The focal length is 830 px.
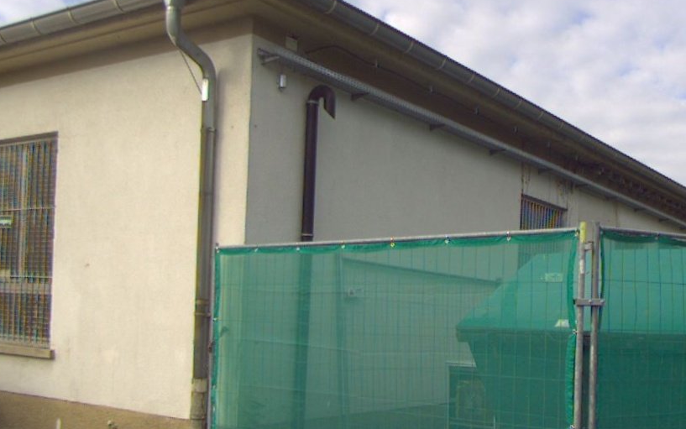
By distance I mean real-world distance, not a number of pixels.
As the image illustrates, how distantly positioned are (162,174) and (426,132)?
320 centimetres

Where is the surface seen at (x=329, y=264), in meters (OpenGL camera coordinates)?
(-0.13, -0.47, -8.24)

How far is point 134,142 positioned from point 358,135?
2.20 metres

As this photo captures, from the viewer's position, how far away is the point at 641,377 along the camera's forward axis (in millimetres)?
5246

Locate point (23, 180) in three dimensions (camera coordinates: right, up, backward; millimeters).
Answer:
(-3572, 350, -9557)

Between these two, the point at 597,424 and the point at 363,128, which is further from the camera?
the point at 363,128

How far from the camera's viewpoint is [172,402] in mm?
7572

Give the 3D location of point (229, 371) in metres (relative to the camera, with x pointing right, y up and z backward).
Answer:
(-0.98, -1.30, -7.11)

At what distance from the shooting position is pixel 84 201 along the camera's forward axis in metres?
8.64

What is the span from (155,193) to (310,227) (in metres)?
1.48

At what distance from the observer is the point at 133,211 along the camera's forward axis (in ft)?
26.7

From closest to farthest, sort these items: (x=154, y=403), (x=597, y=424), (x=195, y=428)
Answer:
(x=597, y=424) < (x=195, y=428) < (x=154, y=403)

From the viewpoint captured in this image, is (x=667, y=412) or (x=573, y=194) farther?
(x=573, y=194)

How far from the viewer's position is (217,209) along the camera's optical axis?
743cm

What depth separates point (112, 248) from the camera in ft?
27.1

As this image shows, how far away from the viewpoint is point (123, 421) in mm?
7385

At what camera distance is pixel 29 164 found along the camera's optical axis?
9283mm

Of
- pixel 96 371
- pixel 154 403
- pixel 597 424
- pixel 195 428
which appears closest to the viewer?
pixel 597 424

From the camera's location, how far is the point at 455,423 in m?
5.41

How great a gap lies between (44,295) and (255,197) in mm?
3111

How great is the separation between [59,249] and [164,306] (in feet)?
5.74

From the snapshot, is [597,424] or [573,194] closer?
[597,424]

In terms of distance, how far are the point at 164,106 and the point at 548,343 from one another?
452 cm
